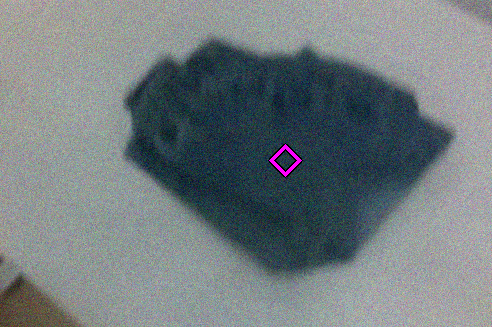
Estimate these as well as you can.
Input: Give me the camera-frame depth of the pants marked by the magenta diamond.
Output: about 23.1 inches
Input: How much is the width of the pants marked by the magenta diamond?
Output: about 10.4 inches
